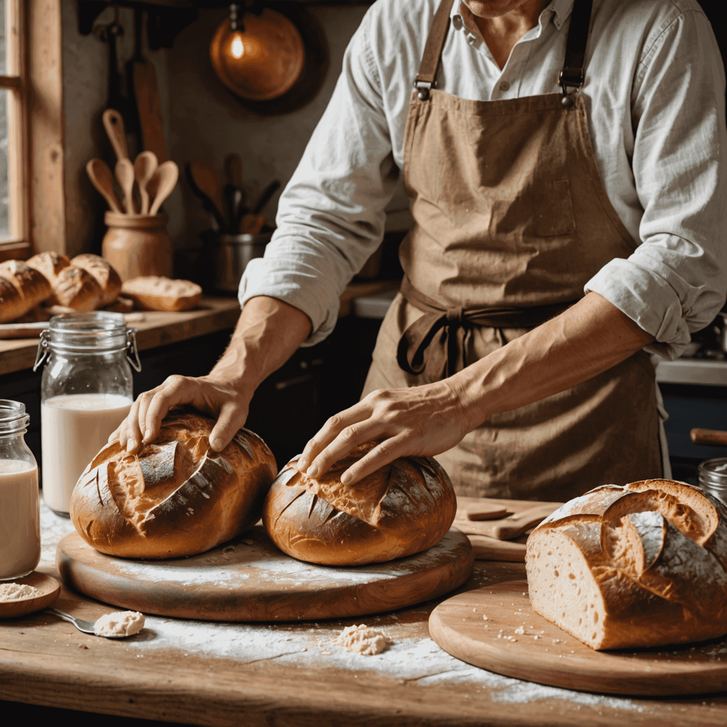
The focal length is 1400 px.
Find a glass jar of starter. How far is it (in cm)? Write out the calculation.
Position in the image: (82, 394)
Endpoints: (54, 512), (101, 311)
Span in the image = √((101 - 54)² + (512 - 311)²) = 206 px
Real span ≈ 24.2 cm
Distance = focal length × real span / span in the image = 1400 × 24.2 / 206 = 164.5 cm
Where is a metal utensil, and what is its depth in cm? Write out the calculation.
Position in the image: (79, 623)
Endpoints: (43, 608), (127, 637)
Span in the image = √((127 - 43)² + (637 - 608)²) = 89 px
Real span ≈ 8.5 cm
Distance = focal length × real span / span in the image = 1400 × 8.5 / 89 = 133.7 cm
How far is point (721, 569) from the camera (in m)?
1.310
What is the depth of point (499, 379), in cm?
163.2
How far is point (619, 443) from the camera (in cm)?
184.1
